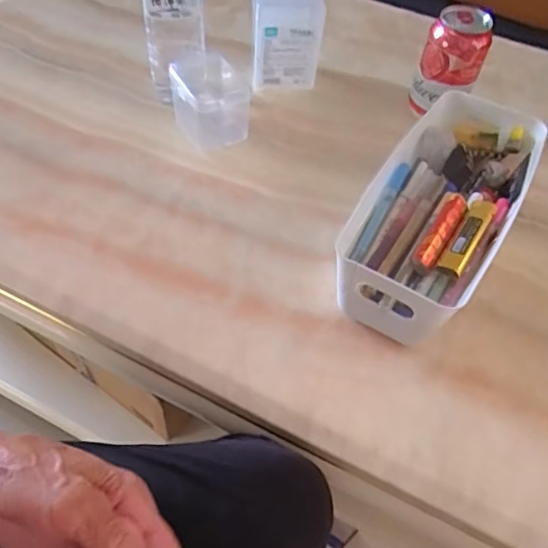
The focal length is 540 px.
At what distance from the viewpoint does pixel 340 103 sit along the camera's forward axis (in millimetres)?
660

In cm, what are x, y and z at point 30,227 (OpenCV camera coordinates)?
(-22.8, -4.4, 50.5)

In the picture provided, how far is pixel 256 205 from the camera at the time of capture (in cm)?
54.0

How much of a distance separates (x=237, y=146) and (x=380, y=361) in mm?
280

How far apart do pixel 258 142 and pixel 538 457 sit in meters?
0.400

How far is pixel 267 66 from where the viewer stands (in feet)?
2.059

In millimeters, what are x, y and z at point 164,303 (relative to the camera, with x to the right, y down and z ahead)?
(-93, 25, 461)

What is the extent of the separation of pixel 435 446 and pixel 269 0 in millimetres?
496

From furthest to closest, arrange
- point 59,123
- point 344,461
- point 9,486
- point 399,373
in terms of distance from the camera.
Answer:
point 59,123
point 399,373
point 344,461
point 9,486

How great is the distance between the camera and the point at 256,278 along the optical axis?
48.6cm

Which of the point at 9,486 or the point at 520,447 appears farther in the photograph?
the point at 520,447

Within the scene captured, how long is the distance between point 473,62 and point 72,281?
0.467 metres

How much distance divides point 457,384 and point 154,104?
0.449 meters

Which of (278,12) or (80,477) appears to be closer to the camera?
(80,477)

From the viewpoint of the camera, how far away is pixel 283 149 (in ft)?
1.959

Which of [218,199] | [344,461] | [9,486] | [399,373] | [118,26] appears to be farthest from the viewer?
[118,26]

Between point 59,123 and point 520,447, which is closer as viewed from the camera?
point 520,447

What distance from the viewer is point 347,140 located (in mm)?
617

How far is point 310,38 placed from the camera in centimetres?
61.3

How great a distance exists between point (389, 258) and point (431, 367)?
0.314 ft

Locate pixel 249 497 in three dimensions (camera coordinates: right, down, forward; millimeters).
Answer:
(-15, 139, 336)

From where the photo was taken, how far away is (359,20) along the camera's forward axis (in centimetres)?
79.2

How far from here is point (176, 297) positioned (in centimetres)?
46.6
